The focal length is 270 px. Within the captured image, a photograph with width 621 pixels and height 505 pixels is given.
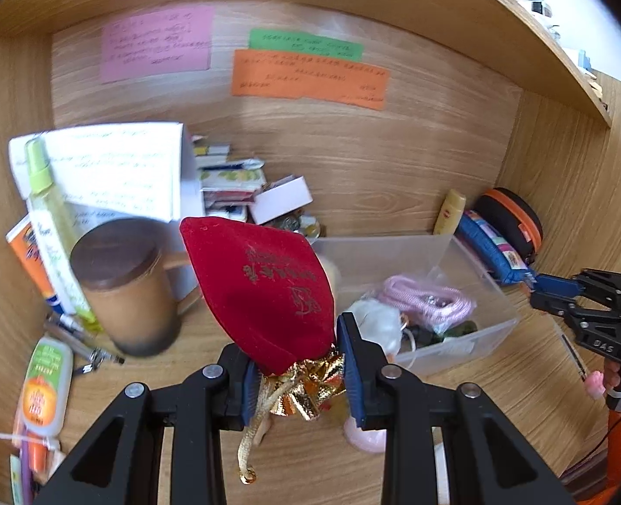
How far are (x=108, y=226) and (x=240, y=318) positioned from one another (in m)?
0.213

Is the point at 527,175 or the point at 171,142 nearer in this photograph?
the point at 171,142

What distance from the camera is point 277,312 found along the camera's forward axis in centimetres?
8.8

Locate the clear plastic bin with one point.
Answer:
(469, 347)

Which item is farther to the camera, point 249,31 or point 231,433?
point 249,31

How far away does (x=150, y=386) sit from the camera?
0.201 m

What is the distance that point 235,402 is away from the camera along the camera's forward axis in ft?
0.225

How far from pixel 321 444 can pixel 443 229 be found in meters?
0.416

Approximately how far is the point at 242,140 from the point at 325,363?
1.016 feet

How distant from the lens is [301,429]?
19.9 centimetres

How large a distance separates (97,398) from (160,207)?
0.668 ft

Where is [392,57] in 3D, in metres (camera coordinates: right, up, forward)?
(0.117, 0.271, 0.288)

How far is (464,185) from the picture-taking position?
18.12 inches

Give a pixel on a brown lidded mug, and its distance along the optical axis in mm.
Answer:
(130, 290), 173 mm

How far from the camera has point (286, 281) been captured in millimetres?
92

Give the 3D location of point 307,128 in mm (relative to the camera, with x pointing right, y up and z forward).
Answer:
(-4, 167, 335)

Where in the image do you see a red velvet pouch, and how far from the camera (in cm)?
(265, 286), 8.5 cm

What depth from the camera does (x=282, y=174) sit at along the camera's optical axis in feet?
1.204

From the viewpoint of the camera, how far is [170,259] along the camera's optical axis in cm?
21.7

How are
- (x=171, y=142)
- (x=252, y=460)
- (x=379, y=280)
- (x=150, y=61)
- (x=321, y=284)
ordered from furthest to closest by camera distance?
(x=379, y=280) → (x=150, y=61) → (x=252, y=460) → (x=171, y=142) → (x=321, y=284)
